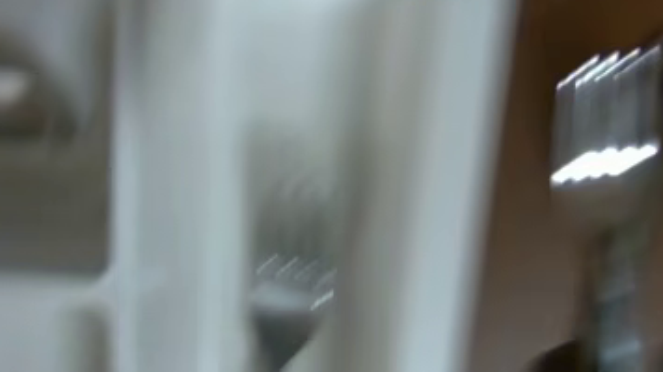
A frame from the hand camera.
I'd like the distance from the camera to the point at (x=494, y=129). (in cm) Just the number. 20.7
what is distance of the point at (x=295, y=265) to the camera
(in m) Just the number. 0.210
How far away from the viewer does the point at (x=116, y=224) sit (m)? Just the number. 0.212
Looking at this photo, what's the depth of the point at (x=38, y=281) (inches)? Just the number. 8.5
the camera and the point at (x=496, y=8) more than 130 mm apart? Yep
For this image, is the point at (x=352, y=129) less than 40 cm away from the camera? Yep
